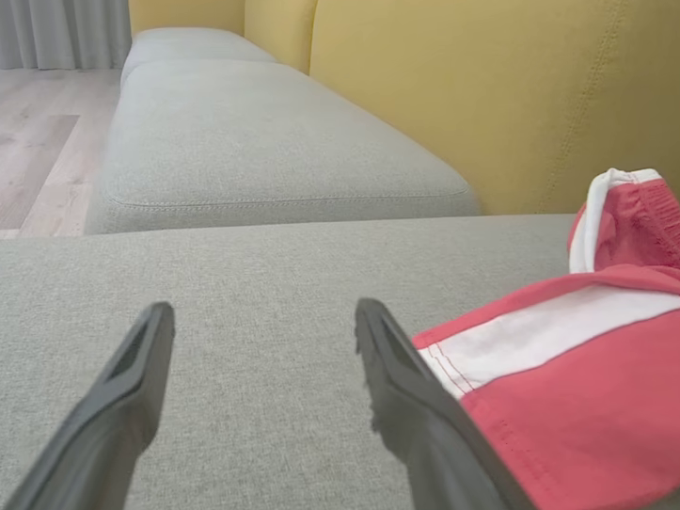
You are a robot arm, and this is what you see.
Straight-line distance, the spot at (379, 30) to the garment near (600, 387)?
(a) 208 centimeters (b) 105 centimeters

b

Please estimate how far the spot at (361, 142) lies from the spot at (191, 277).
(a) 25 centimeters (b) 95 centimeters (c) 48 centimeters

c

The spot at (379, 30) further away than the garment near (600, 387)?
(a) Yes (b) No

a

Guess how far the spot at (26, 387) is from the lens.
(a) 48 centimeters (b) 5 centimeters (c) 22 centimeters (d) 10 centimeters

c

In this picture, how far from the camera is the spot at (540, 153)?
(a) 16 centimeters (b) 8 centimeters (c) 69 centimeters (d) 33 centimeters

c

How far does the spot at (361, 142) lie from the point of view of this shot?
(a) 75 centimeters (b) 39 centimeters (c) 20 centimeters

a

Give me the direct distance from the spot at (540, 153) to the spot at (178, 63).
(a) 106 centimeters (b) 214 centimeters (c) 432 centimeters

a

